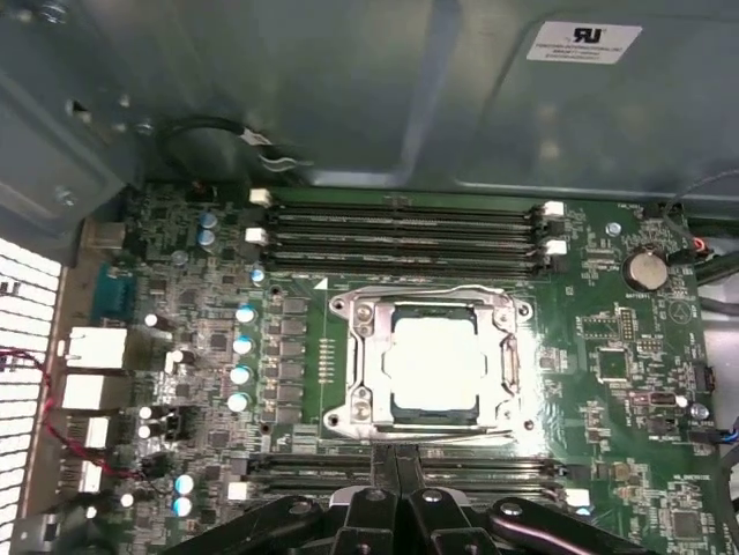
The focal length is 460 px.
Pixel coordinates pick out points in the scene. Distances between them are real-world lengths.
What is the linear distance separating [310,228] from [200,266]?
5.9 centimetres

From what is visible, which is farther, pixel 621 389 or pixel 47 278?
pixel 621 389

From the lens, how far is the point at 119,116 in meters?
0.179

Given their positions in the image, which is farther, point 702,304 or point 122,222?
point 702,304

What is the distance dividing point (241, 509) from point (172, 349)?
82mm

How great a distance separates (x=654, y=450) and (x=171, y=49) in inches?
10.75

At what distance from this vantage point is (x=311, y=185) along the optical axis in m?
0.248

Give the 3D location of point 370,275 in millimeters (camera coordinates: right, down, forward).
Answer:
(1, -4, 237)

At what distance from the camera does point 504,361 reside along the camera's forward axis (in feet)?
0.739

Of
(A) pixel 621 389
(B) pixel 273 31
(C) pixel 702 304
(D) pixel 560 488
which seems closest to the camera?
(B) pixel 273 31

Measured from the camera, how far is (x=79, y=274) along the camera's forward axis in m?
0.204

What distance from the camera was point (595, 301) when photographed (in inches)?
9.44

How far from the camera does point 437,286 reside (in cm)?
23.6

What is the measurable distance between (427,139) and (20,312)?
0.178 meters

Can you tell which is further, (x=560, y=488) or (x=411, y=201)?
(x=411, y=201)

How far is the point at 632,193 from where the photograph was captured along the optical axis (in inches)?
9.72

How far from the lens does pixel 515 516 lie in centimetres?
10.5

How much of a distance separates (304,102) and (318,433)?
14.8cm

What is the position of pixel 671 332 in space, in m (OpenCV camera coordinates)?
(0.160, 0.026, 0.238)

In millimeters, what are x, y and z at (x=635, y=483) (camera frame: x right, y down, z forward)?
(130, 97, 220)

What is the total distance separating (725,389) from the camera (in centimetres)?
24.6

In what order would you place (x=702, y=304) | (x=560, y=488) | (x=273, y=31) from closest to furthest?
(x=273, y=31)
(x=560, y=488)
(x=702, y=304)

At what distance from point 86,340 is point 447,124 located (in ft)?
0.587
